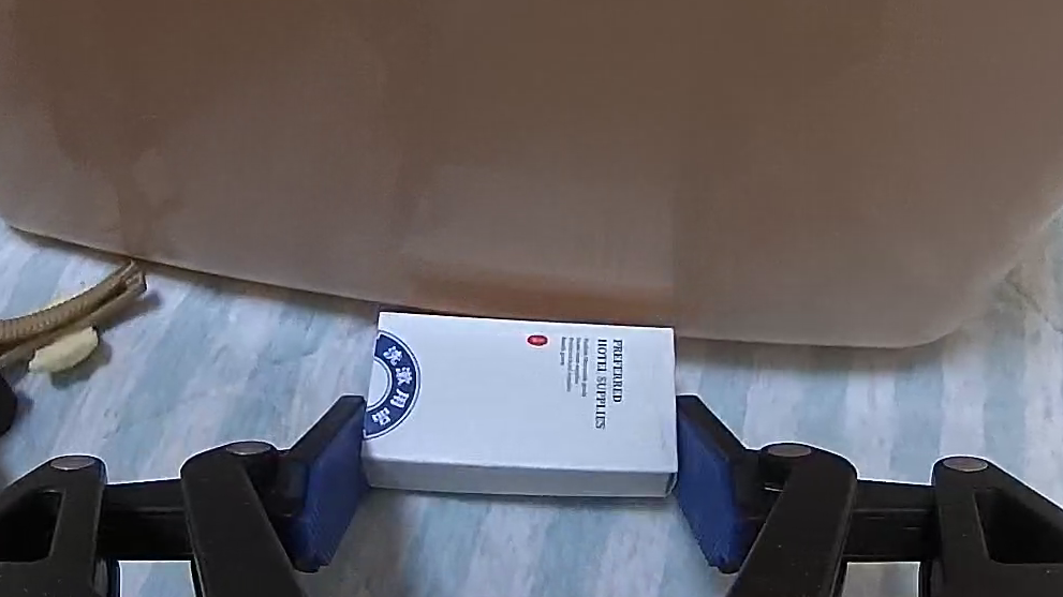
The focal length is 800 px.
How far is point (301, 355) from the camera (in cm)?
17.1
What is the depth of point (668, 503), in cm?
15.5
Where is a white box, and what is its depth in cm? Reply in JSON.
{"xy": [469, 404], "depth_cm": 12.8}
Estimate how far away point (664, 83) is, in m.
0.110
